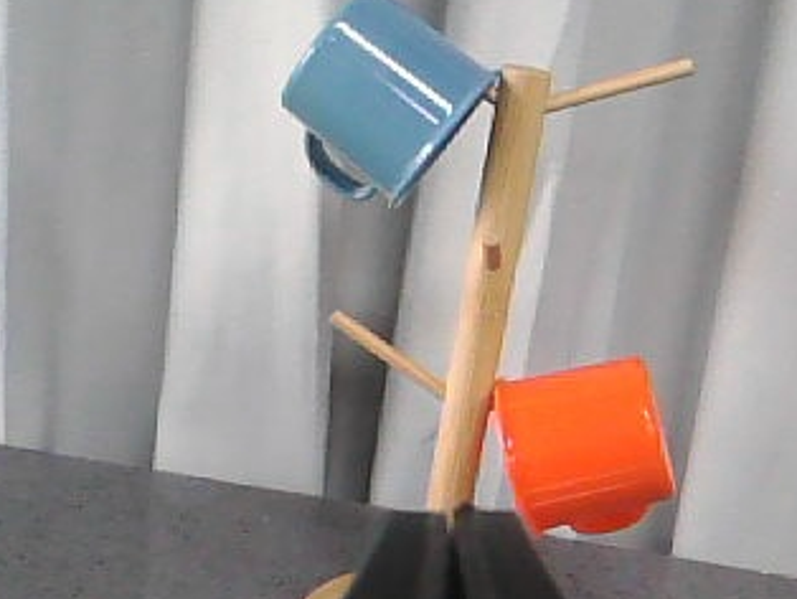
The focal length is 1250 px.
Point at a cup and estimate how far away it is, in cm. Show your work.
Location: (384, 90)
Endpoints: (311, 48), (440, 150)
Apparent size = sqrt((440 - 311)**2 + (150 - 48)**2) = 164 px
True size ~ 6.8 cm
Depth = focal length * true size / apparent size = 1250 * 6.8 / 164 = 51.8 cm
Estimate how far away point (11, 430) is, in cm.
74.5
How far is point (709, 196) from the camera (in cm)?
70.8
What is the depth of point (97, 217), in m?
0.73
